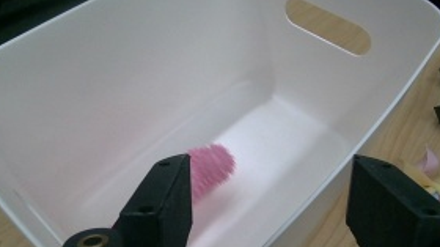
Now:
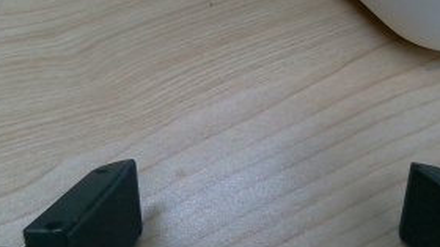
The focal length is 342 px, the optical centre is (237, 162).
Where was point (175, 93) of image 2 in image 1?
out of view
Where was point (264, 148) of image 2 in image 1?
out of view
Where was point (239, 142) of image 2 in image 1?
out of view
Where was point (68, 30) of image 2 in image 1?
out of view
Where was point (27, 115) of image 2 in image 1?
out of view
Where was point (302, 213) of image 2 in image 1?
out of view
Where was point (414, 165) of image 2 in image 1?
on the gripper
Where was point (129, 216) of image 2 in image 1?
on the gripper
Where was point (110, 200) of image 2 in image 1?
on the gripper
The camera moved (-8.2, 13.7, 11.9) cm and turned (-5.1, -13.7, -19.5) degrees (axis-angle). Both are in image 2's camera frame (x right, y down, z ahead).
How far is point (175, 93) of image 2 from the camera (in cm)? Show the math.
In image 1: out of view, so can't triangulate
Depth by eye: about 12.7 cm
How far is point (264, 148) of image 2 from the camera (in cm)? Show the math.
In image 1: out of view, so can't triangulate
Depth by eye: about 11.7 cm
